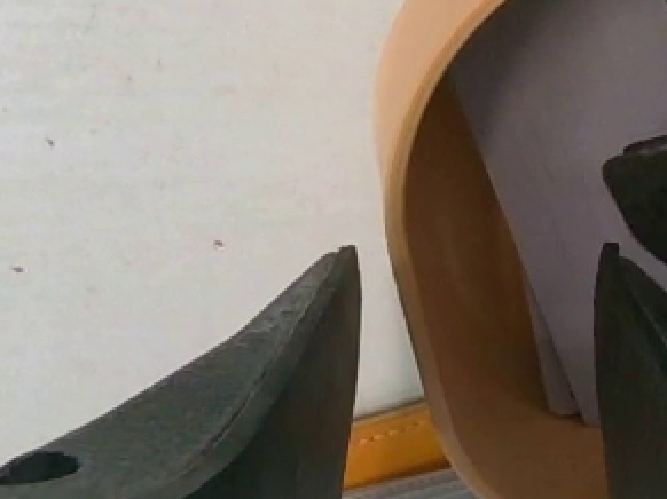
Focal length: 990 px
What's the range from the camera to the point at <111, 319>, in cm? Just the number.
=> 18.2
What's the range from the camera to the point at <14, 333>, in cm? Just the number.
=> 18.2
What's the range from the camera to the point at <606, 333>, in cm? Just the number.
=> 12.8
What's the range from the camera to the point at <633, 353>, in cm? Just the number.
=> 10.8
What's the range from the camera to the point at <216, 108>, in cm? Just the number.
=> 16.4
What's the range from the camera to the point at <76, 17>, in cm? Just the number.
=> 15.6
